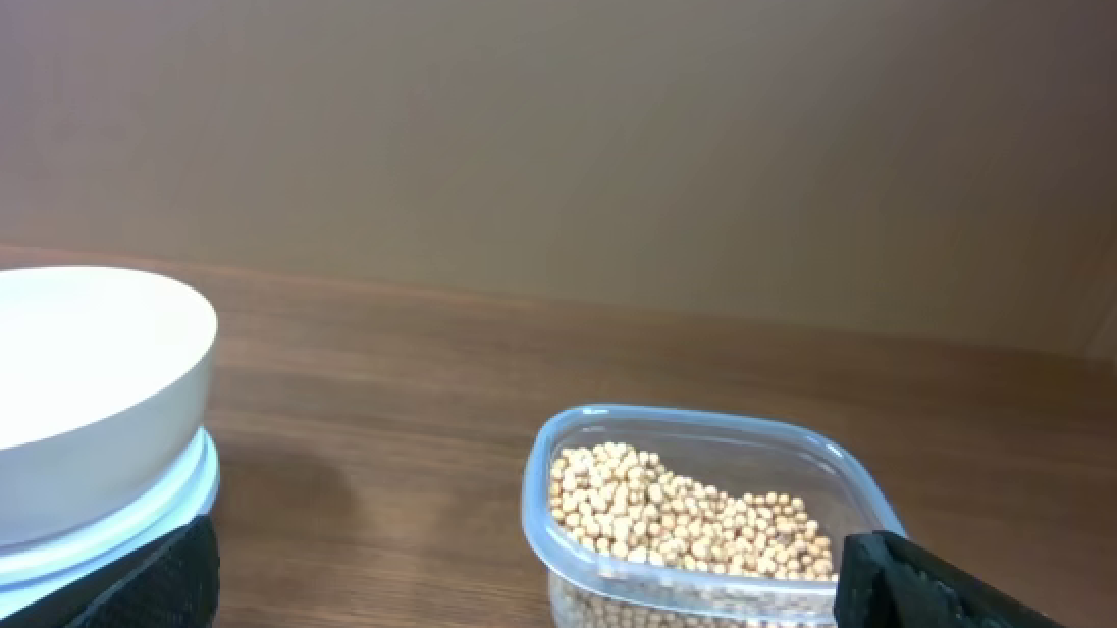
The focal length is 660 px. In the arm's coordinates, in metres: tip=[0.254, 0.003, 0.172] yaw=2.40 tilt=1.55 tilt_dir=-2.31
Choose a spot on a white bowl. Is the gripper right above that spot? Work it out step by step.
White bowl: pixel (54, 357)
Going straight down, the gripper lands: below the picture
Gap right in the picture ≈ -0.255 m
Gap up in the picture ≈ 0.237 m
Picture right, in the arm's axes = (cos(yaw), sin(yaw)) = (cos(2.40), sin(2.40)) = (-0.737, 0.675)
Picture up, in the arm's axes = (-sin(yaw), cos(yaw)) = (-0.675, -0.737)
Move = gap right × picture right + gap up × picture up = -0.255 × (-0.737, 0.675) + 0.237 × (-0.675, -0.737) = (0.028, -0.347) m
Goal = tip + move = (0.254, 0.003) + (0.028, -0.347) = (0.282, -0.344) m
Length of the move = √(0.028² + (-0.347)²) = 0.348 m
Lined up (within 0.02 m)? 0.348 ≥ 0.02, so no
